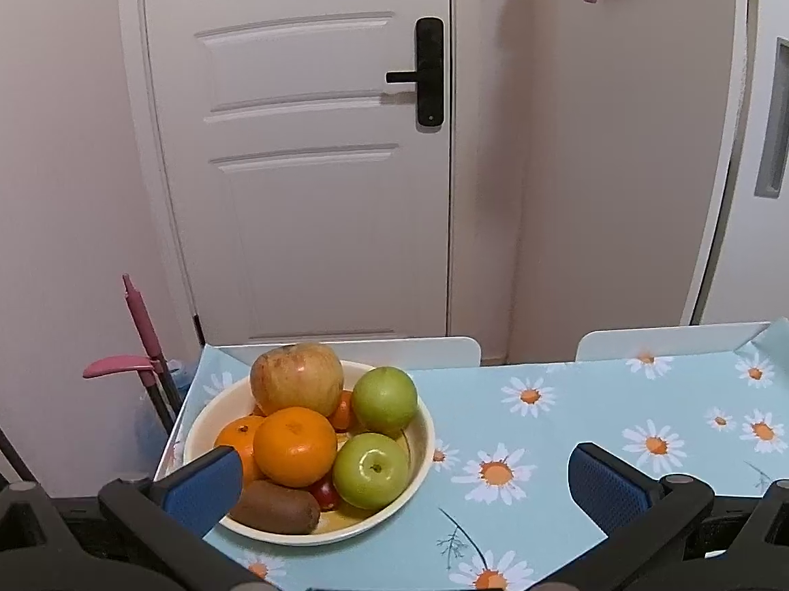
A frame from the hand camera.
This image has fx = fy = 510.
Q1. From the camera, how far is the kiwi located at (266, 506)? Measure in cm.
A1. about 32.1 cm

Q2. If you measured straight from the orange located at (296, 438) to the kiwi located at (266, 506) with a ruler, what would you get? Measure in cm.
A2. about 5.2 cm

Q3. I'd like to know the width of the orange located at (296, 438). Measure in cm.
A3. about 5.6 cm

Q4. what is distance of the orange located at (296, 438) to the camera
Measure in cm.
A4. about 32.7 cm

